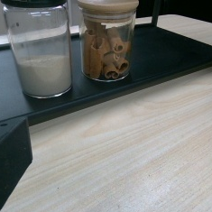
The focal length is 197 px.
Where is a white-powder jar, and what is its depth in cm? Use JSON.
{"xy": [39, 48], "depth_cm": 17.9}
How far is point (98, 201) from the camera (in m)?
0.13
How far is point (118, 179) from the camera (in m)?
0.14
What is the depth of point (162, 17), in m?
0.61
